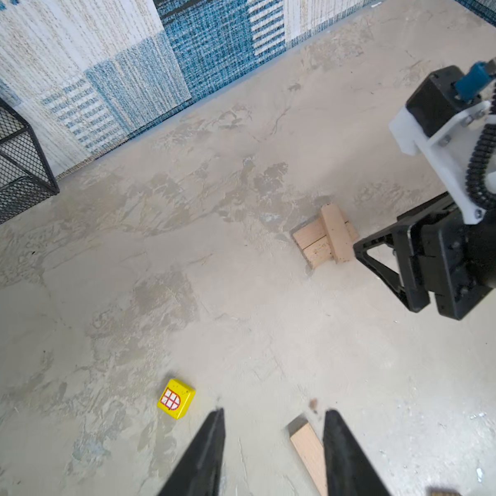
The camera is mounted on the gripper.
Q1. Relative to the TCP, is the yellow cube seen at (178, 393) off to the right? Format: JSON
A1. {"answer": false}

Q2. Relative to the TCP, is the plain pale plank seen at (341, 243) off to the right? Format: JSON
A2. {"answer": true}

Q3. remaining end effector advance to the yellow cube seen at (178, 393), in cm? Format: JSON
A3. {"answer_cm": 14.4}

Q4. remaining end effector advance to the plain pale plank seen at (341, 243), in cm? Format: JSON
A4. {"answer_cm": 24.8}

